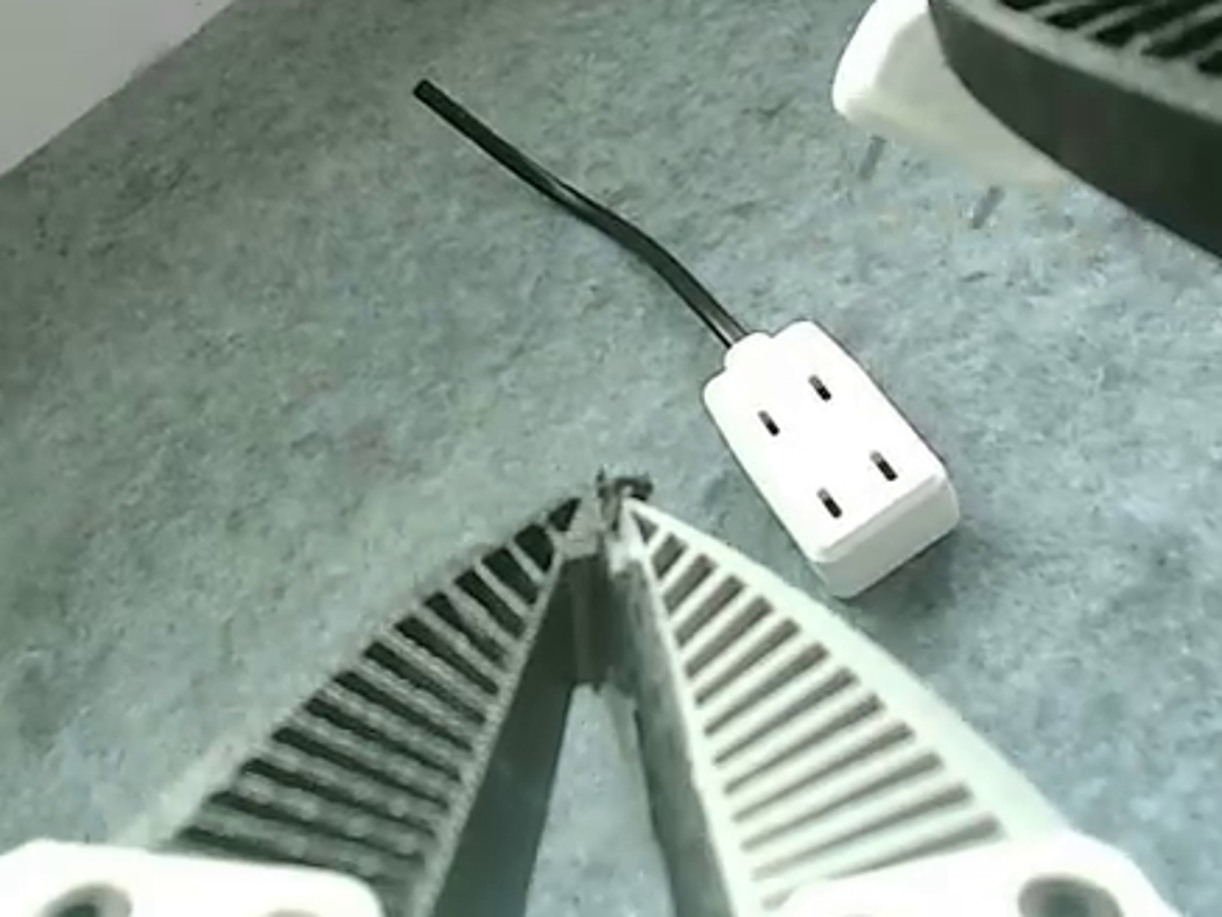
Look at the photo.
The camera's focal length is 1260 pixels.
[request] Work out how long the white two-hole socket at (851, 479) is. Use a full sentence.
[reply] The longest side of the white two-hole socket at (851, 479) is approximately 2 in.
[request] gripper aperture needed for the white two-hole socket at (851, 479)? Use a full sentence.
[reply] The white two-hole socket at (851, 479) is roughly 1 in across.
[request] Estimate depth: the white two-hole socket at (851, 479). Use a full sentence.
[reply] In camera coordinates, the white two-hole socket at (851, 479) has a depth of 9 in.
